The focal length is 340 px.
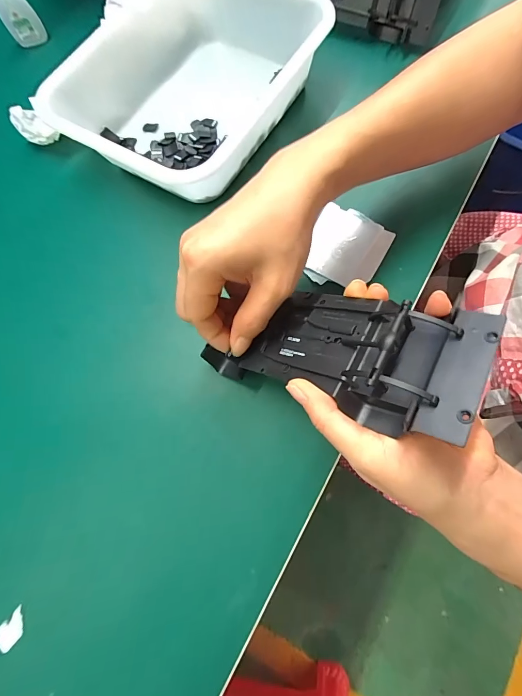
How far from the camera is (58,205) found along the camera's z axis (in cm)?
35.1

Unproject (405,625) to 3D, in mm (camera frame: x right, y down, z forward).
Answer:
(371, 684, 838)

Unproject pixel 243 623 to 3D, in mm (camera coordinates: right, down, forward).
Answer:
(-8, 183, 239)

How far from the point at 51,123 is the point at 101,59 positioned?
0.095 m

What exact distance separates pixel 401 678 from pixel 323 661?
7.36 inches

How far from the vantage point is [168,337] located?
299 millimetres

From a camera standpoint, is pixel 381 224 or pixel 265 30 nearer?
pixel 381 224

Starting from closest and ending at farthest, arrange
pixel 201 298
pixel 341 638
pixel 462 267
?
1. pixel 201 298
2. pixel 462 267
3. pixel 341 638

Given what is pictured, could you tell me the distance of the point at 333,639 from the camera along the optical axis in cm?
84.4

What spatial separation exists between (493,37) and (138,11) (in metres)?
0.343

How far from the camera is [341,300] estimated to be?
21.8cm

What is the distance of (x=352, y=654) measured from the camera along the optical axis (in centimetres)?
83.5

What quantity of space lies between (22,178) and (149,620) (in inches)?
16.31

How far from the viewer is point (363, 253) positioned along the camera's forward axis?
0.293m

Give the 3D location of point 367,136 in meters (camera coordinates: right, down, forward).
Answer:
(0.067, -0.130, 0.195)

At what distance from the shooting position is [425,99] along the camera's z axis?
20.2 centimetres

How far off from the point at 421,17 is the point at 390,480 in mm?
456

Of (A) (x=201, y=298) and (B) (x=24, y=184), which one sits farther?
(B) (x=24, y=184)

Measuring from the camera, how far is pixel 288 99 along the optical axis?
33.6cm

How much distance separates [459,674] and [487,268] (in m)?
1.005

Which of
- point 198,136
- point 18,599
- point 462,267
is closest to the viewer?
point 18,599

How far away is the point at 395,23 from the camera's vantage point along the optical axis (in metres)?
0.336

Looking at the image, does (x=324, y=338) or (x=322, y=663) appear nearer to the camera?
(x=324, y=338)
